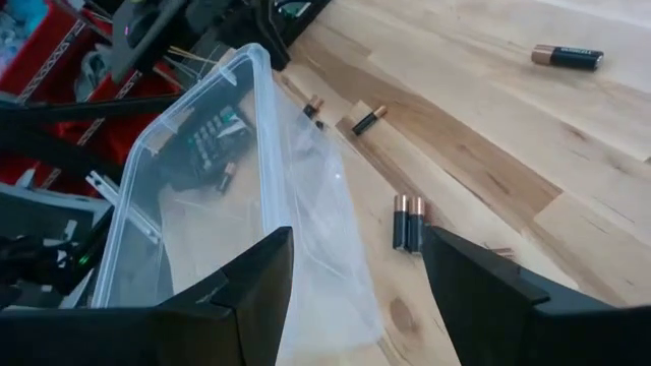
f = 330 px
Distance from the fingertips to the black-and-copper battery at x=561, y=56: 26.0cm.
